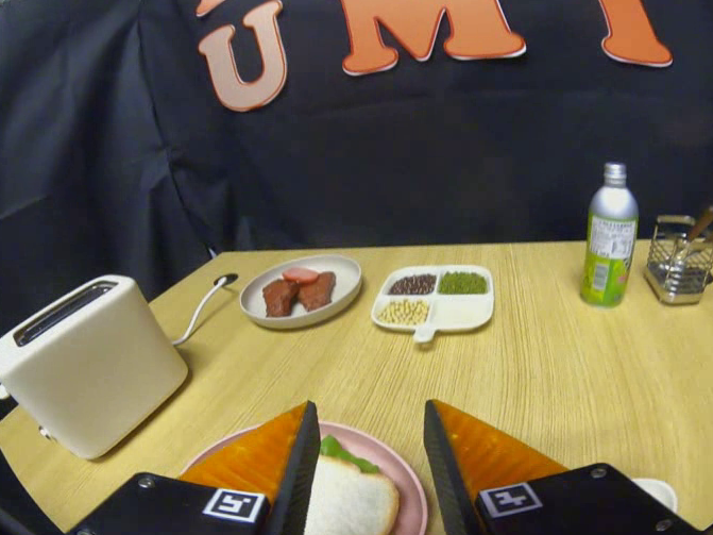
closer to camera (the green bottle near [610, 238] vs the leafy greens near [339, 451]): leafy greens
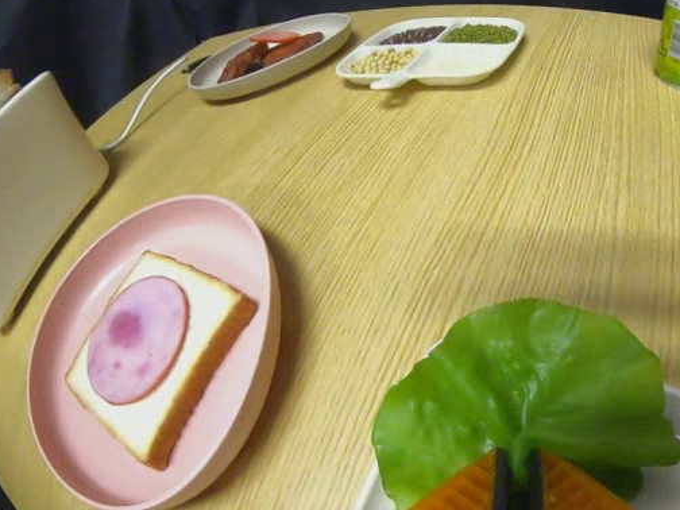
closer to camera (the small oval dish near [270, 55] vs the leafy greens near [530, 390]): leafy greens
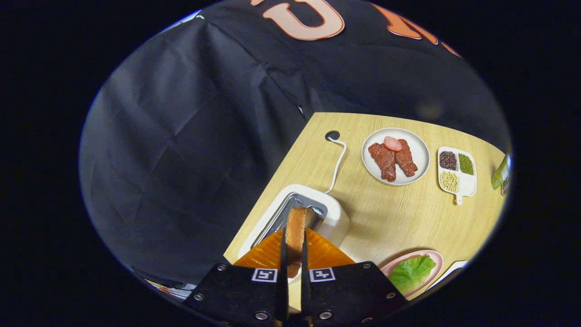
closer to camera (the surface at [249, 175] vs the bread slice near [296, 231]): bread slice near [296, 231]
